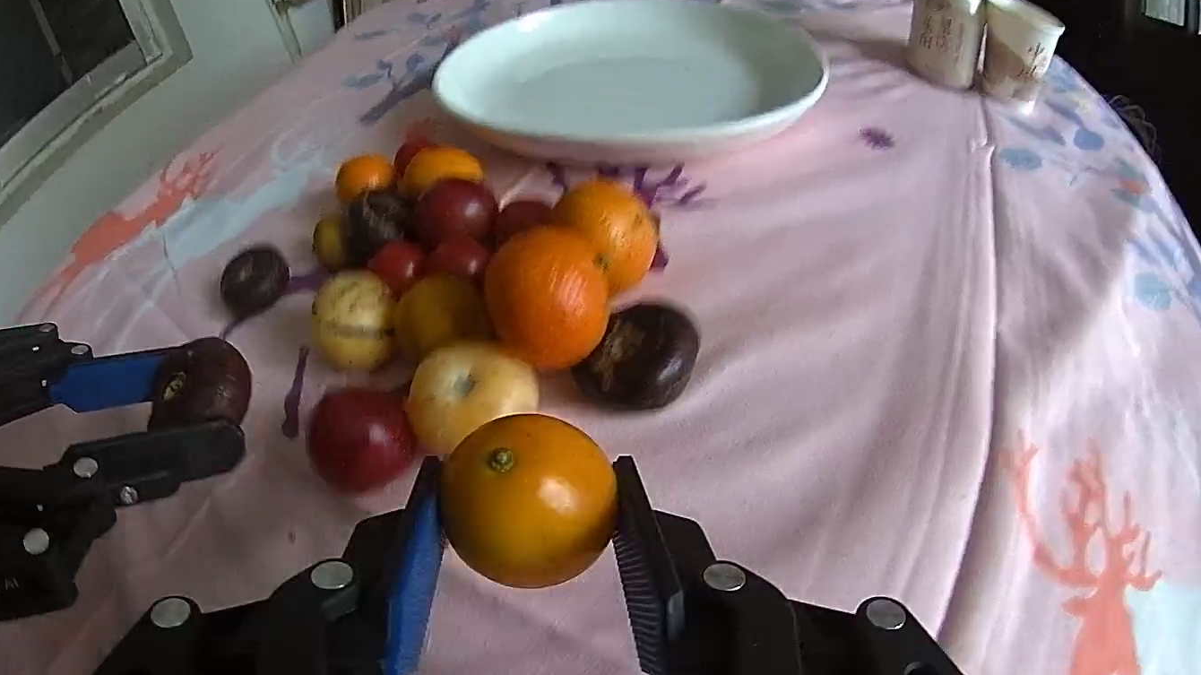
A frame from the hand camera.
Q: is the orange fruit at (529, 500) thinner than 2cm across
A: No.
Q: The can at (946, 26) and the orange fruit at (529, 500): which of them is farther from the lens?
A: can
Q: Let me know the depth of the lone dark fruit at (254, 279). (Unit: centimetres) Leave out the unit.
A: 25.1
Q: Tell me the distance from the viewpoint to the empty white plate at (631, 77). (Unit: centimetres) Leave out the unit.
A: 35.1
